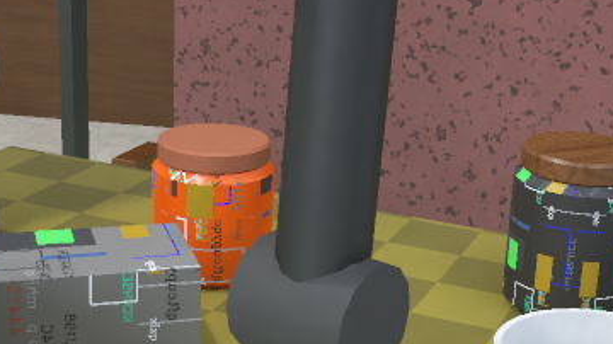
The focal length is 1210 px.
The jar at pixel <574, 223> appears at a camera distance of 74 centimetres.
Relative to the surface at <567, 327>, the surface at <596, 138> is further back by 25 centimetres.
The segment joining the box at pixel <87, 305> and the jar at pixel <574, 223> has a length of 30 centimetres.
